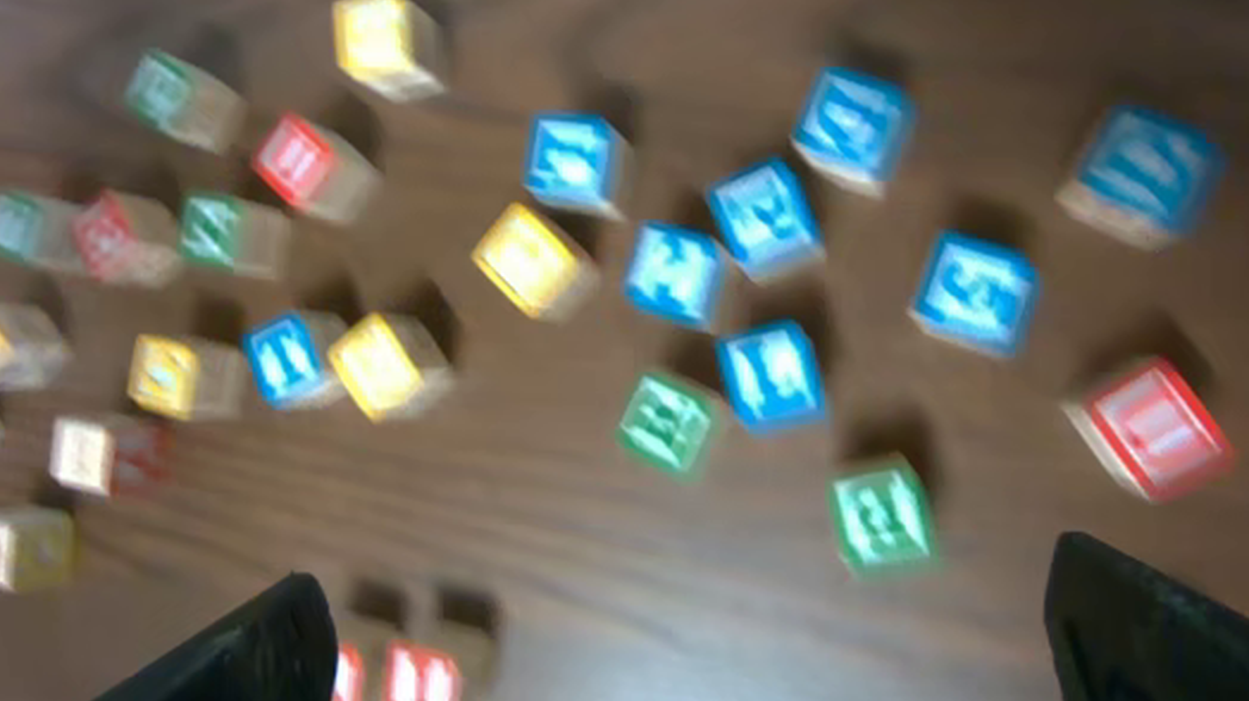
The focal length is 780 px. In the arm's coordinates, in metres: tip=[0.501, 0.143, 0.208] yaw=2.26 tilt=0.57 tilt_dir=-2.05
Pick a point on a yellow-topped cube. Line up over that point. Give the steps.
Yellow-topped cube: at (525, 256)
Spot straight below the gripper: (802, 478)
Error right in the image ≈ -0.101 m
Error up in the image ≈ 0.085 m
Image right, in the arm's axes = (cos(yaw), sin(yaw)) = (cos(2.26), sin(2.26)) = (-0.636, 0.772)
Image up, in the arm's axes = (-sin(yaw), cos(yaw)) = (-0.772, -0.636)
Move = error right × image right + error up × image up = -0.101 × (-0.636, 0.772) + 0.085 × (-0.772, -0.636) = (-0.001, -0.132) m
Goal = tip + move = (0.501, 0.143) + (-0.001, -0.132) = (0.500, 0.011) m
Distance to move = √((-0.001)² + (-0.132)²) = 0.132 m
Lined up to begin with (within 0.02 m)? 0.132 ≥ 0.02, so no
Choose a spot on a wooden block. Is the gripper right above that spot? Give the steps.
Wooden block: at (1, 342)
Spot straight below the gripper: (802, 478)
Error right in the image ≈ -0.374 m
Error up in the image ≈ 0.057 m
Image right, in the arm's axes = (cos(yaw), sin(yaw)) = (cos(2.26), sin(2.26)) = (-0.636, 0.772)
Image up, in the arm's axes = (-sin(yaw), cos(yaw)) = (-0.772, -0.636)
Move = error right × image right + error up × image up = -0.374 × (-0.636, 0.772) + 0.057 × (-0.772, -0.636) = (0.194, -0.325) m
Goal = tip + move = (0.501, 0.143) + (0.194, -0.325) = (0.695, -0.182) m
Distance to move = √(0.194² + (-0.325)²) = 0.378 m
Lined up (within 0.02 m)? 0.378 ≥ 0.02, so no
